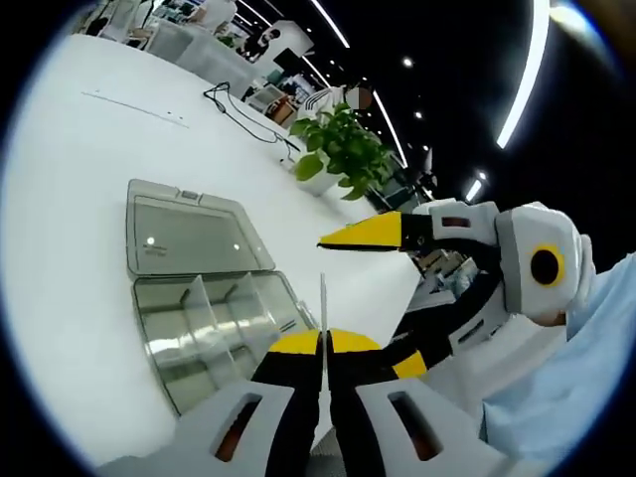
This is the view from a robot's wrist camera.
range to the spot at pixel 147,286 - 10.8 centimetres
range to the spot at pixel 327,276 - 40.4 centimetres
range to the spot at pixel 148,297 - 11.4 centimetres
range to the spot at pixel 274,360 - 7.2 centimetres
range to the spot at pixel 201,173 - 29.3 centimetres
